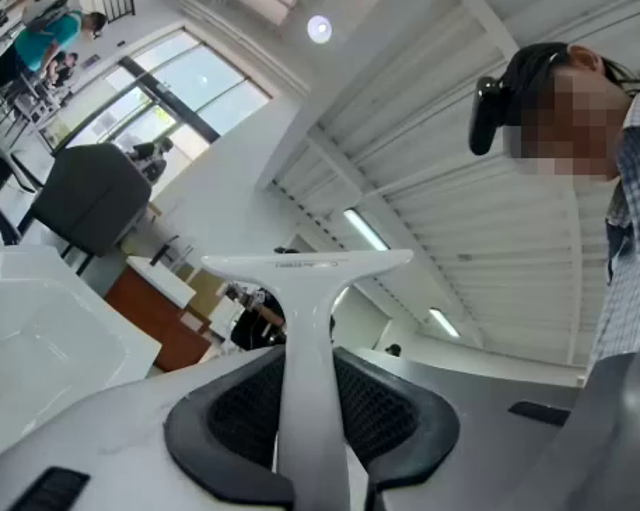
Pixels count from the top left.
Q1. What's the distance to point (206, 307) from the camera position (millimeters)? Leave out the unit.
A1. 3315

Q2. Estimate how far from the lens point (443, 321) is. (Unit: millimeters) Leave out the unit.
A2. 3740

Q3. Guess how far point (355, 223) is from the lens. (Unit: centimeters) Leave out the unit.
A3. 278.3

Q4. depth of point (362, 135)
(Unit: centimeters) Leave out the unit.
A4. 206.7

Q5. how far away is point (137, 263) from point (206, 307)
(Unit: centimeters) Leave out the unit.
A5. 270.3

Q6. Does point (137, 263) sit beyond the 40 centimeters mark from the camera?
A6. Yes.

